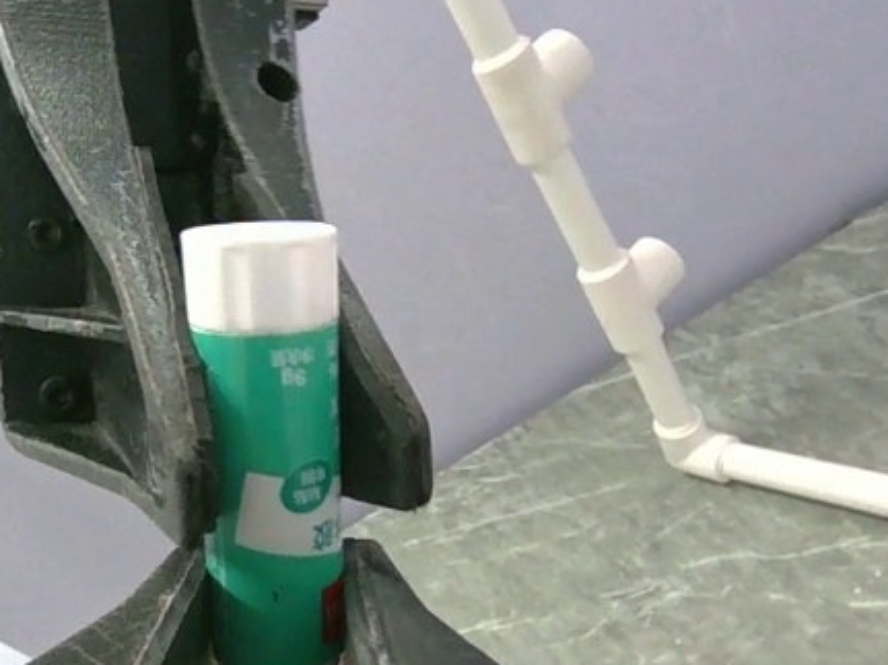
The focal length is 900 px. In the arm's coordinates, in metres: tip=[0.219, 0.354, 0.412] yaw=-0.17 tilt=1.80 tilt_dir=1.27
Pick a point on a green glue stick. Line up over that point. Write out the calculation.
Green glue stick: at (258, 264)
Where the gripper would land: (286, 556)
Offset right in the picture ≈ 0.026 m (as if seen from straight overhead; perspective puts the point's pixel left of the landing spot)
Offset up in the picture ≈ -0.009 m (as if seen from straight overhead; perspective puts the point's pixel above the landing spot)
Picture right, in the arm's axes = (cos(yaw), sin(yaw)) = (cos(-0.17), sin(-0.17)) = (0.986, -0.169)
Picture up, in the arm's axes = (-sin(yaw), cos(yaw)) = (0.169, 0.986)
Move = offset right * picture right + offset up * picture up = 0.026 * (0.986, -0.169) + (-0.009) * (0.169, 0.986) = (0.024, -0.013) m
Target = tip + move = (0.219, 0.354) + (0.024, -0.013) = (0.243, 0.341) m
Distance to move = sqrt(0.024^2 + (-0.013)^2) = 0.027 m
Lined up before moving (within 0.02 m)? 0.027 >= 0.02, so no
